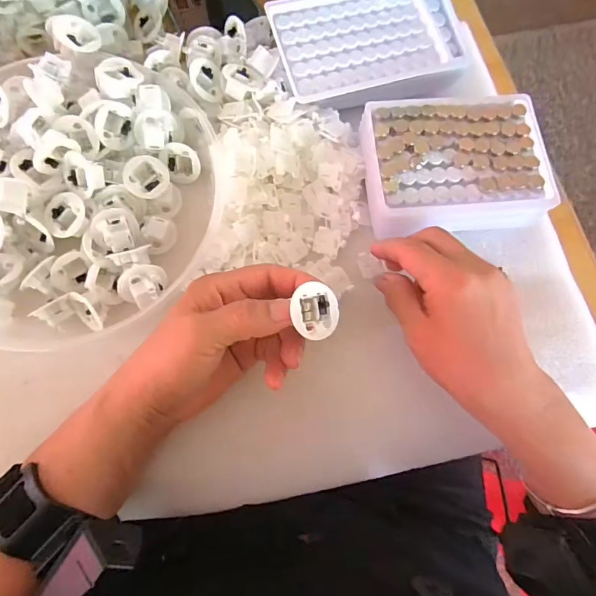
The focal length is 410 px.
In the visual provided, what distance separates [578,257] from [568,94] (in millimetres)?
1271

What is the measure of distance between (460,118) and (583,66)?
1.410 m

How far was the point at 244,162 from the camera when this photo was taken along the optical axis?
30.9 centimetres

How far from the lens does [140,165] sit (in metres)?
0.307

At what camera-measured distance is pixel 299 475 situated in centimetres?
29.9

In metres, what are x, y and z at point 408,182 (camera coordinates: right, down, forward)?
(0.081, -0.085, 0.307)

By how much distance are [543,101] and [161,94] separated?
53.99 inches

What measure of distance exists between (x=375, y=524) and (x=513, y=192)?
308mm

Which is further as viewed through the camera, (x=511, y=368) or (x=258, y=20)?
(x=258, y=20)

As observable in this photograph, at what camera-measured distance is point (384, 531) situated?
1.241 feet

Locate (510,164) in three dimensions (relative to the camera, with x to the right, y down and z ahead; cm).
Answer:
(15.5, -9.8, 31.0)

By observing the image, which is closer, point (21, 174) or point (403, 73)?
point (21, 174)

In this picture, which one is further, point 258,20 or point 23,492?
point 258,20

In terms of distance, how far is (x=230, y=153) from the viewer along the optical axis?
11.98 inches

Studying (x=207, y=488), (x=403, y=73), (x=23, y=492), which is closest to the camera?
(x=23, y=492)

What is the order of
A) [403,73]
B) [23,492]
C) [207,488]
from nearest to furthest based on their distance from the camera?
[23,492], [207,488], [403,73]

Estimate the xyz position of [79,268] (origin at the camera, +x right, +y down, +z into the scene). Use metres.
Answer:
(-0.164, -0.022, 0.301)

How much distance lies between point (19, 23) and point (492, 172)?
408mm

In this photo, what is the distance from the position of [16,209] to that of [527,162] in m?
0.367

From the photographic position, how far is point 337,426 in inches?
12.20

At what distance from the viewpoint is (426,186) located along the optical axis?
0.306 meters

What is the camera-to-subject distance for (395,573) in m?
0.363

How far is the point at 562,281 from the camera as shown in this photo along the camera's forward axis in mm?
327
